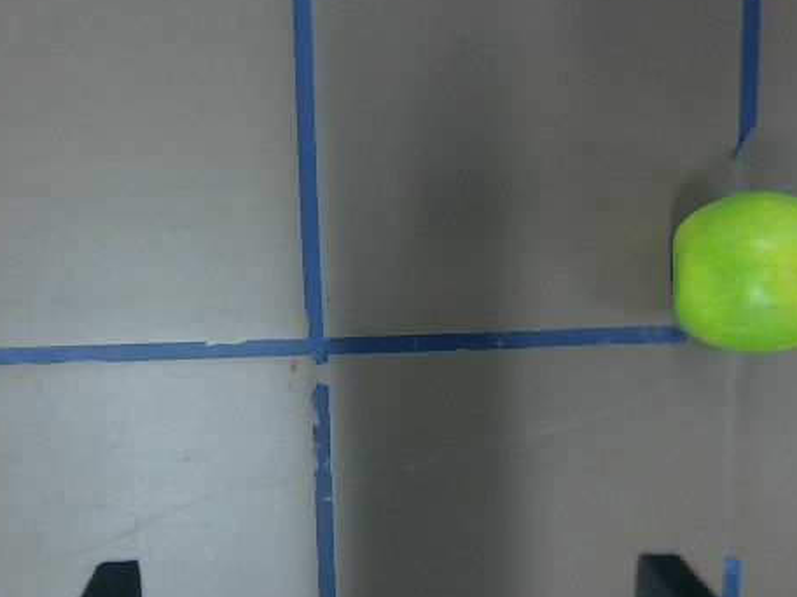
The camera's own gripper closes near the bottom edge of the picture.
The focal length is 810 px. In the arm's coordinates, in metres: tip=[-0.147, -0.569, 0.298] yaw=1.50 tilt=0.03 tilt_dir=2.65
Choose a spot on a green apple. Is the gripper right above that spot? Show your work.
Green apple: at (754, 253)
Going straight down, the gripper lands at: (340, 340)
Offset right in the image ≈ 0.199 m
Offset up in the image ≈ 0.047 m
Image right, in the arm's axes = (cos(yaw), sin(yaw)) = (cos(1.50), sin(1.50)) = (0.071, 0.997)
Image up, in the arm's axes = (-sin(yaw), cos(yaw)) = (-0.997, 0.071)
Move = offset right × image right + offset up × image up = 0.199 × (0.071, 0.997) + 0.047 × (-0.997, 0.071) = (-0.033, 0.202) m
Target = tip + move = (-0.147, -0.569) + (-0.033, 0.202) = (-0.180, -0.367) m
Length of the move = √((-0.033)² + 0.202²) = 0.205 m
Lined up (within 0.02 m)? 0.205 ≥ 0.02, so no
